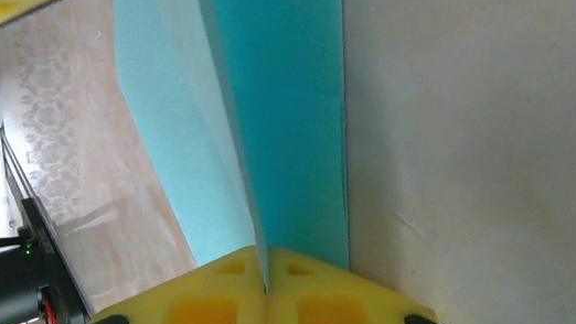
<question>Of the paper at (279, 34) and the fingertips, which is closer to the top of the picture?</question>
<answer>the paper at (279, 34)</answer>
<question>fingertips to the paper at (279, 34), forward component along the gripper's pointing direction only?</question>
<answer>13 millimetres</answer>
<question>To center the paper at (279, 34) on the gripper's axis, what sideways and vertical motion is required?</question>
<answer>3 millimetres to the right / 48 millimetres up</answer>
